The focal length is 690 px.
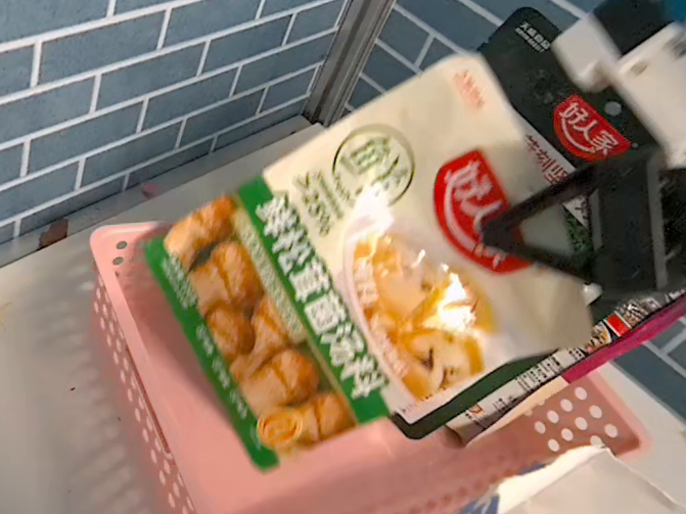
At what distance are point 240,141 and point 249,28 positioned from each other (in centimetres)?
14.8

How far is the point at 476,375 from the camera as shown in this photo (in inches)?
17.48

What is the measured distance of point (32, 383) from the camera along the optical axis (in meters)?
0.453

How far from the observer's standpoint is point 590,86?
407 mm

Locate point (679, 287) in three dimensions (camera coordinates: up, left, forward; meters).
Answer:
(-0.013, -0.147, 0.377)

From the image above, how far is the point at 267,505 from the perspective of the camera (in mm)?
480

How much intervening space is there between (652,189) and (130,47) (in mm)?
344

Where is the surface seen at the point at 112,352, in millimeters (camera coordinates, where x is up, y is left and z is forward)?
(-67, 168, 479)

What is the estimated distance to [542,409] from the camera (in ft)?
1.954

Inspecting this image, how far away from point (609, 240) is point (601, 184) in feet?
0.084

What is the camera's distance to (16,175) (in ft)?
1.576

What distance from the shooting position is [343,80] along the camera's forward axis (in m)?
0.799

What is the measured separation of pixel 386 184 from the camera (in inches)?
17.09

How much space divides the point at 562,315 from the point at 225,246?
0.647 ft

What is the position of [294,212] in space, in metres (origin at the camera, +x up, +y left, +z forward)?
(0.026, 0.034, 0.441)

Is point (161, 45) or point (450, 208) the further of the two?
point (161, 45)

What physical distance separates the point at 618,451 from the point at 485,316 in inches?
7.41

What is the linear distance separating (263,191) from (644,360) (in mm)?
478

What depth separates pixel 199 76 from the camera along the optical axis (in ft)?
1.966
